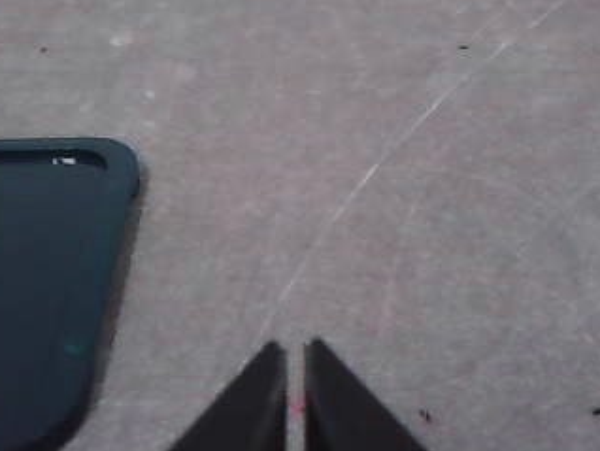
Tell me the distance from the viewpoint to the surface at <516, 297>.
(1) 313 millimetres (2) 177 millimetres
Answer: 1
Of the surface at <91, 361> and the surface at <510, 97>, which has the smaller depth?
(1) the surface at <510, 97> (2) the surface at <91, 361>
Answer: 2
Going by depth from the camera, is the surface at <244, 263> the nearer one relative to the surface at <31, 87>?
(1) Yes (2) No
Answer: 1
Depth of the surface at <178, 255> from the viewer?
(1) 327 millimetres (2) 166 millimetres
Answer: 1
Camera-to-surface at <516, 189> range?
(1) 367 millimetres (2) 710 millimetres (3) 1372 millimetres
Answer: 1
